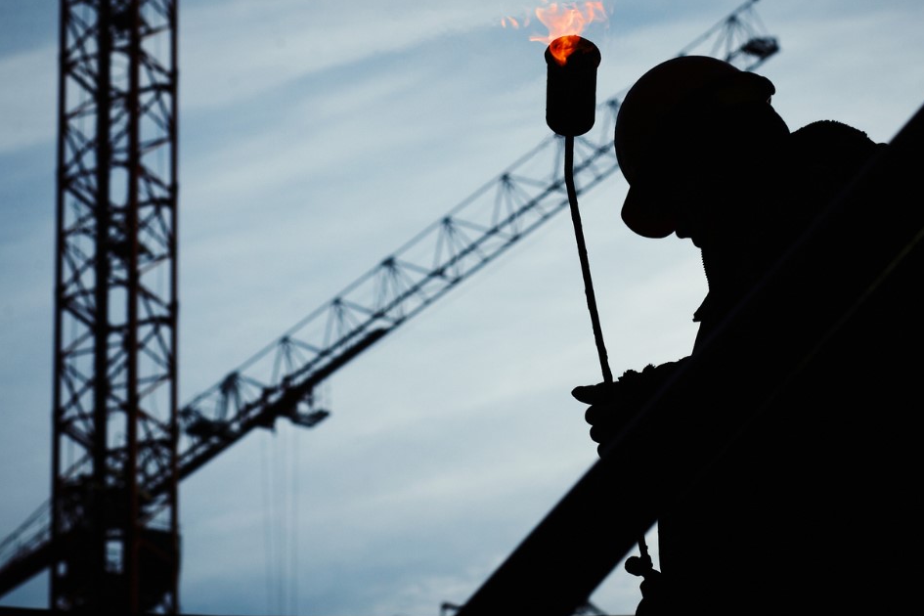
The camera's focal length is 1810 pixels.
How much is the width of the torch nozzle? A rough figure will do. Don't use digits.
Six centimetres

Who is nearer to the camera, the torch nozzle or the hard hat?
The torch nozzle

I'm curious how long the torch nozzle is. A rough figure will do. Don't use digits.
Thirteen centimetres

How far back from the lens is the torch rod at [590, 292]? A rough figure will do. Don't use digits.
Two hundred sixty centimetres

Which is the longer object end to end, the torch rod at [590, 292] or the hard hat?
The torch rod

